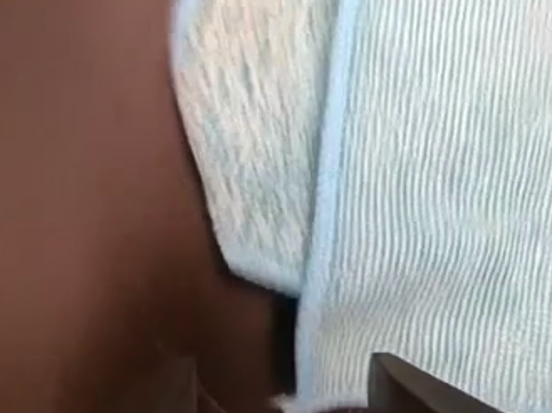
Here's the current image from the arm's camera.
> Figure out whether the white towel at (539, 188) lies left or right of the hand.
right
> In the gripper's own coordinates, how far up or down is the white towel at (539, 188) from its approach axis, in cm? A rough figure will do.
3 cm up
